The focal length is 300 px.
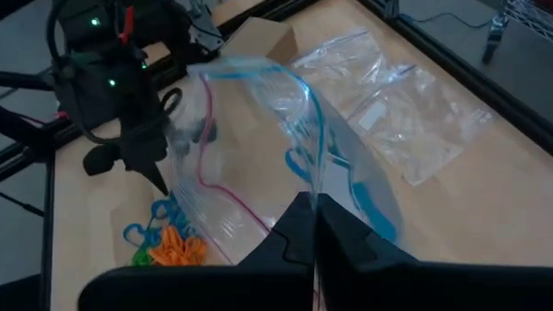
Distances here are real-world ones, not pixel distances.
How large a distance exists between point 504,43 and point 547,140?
1080mm

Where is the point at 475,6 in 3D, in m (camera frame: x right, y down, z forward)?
(0.955, -0.715, 1.386)

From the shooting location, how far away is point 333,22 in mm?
584

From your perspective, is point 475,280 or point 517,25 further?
point 517,25

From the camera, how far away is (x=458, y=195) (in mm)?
359

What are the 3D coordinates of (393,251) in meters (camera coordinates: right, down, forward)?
(0.025, 0.021, 0.062)

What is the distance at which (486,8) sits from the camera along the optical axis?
1.353 meters

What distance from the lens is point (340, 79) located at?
50.2cm

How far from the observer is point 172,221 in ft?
1.491

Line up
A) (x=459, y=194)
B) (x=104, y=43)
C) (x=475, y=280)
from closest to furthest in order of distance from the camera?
1. (x=475, y=280)
2. (x=104, y=43)
3. (x=459, y=194)

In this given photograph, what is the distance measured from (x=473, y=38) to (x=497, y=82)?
114.7 cm

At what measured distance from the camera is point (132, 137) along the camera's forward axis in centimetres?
36.2

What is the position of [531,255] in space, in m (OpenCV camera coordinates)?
(0.273, 0.107, 0.307)

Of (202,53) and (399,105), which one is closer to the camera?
(399,105)

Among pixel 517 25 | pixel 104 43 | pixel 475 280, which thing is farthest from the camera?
pixel 517 25

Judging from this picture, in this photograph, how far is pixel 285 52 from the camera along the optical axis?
55.0 centimetres

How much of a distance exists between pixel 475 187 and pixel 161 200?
45.7 cm

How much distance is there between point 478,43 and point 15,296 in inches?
66.40

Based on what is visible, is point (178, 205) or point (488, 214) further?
point (178, 205)

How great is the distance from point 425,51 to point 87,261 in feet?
2.115

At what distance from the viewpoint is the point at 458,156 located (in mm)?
382

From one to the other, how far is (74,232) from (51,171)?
0.181 meters

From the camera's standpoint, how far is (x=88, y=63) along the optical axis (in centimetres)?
30.3
